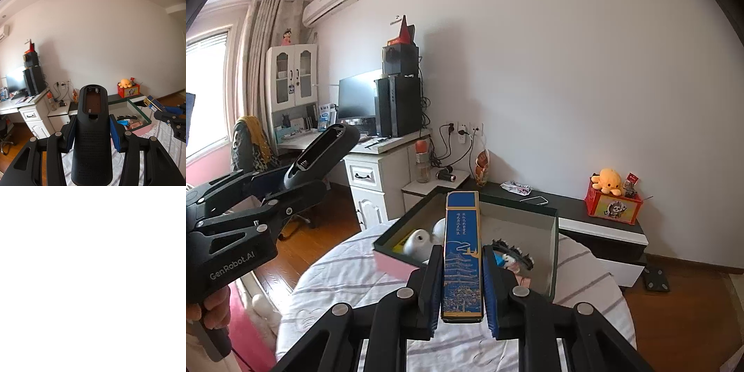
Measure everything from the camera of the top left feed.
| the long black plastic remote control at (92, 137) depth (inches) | 3.4 |
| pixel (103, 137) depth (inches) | 3.5 |
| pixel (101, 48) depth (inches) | 47.1 |
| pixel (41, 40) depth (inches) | 40.7 |
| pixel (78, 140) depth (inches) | 3.4 |
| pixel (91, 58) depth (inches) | 48.4 |
